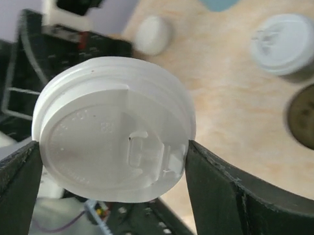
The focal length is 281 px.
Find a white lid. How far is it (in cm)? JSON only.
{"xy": [286, 43], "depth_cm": 38.1}
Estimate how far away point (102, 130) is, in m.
0.135
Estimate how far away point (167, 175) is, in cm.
14.8
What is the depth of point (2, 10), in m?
0.689
